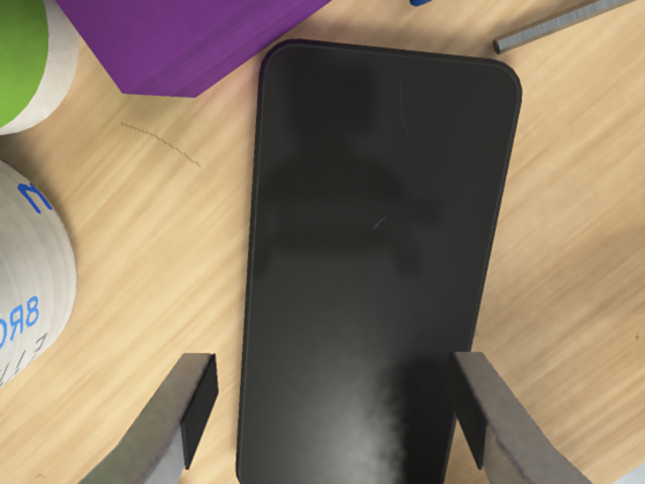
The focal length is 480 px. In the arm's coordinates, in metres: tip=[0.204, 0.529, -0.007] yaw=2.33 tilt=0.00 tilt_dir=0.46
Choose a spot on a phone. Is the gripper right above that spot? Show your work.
Phone: pixel (366, 256)
Going straight down, the gripper lands at: (331, 305)
Offset right in the image ≈ 0.010 m
Offset up in the image ≈ 0.015 m
Image right, in the arm's axes = (cos(yaw), sin(yaw)) = (cos(2.33), sin(2.33)) = (-0.688, 0.725)
Image up, in the arm's axes = (-sin(yaw), cos(yaw)) = (-0.725, -0.688)
Move = offset right × image right + offset up × image up = 0.010 × (-0.688, 0.725) + 0.015 × (-0.725, -0.688) = (-0.018, -0.003) m
Goal = tip + move = (0.204, 0.529) + (-0.018, -0.003) = (0.186, 0.526) m
Length of the move = √((-0.018)² + (-0.003)²) = 0.018 m
Lined up (within 0.02 m)? 0.018 < 0.02, so yes
